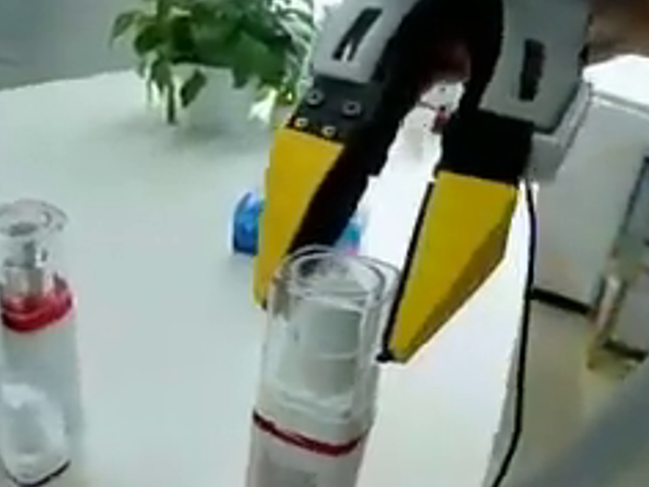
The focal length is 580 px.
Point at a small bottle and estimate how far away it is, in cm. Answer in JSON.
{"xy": [328, 295], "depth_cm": 13.0}
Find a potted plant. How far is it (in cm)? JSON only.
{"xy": [218, 48], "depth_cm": 94.0}
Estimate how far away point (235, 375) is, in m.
0.430
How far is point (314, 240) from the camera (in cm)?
15.4
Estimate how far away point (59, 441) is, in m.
0.216
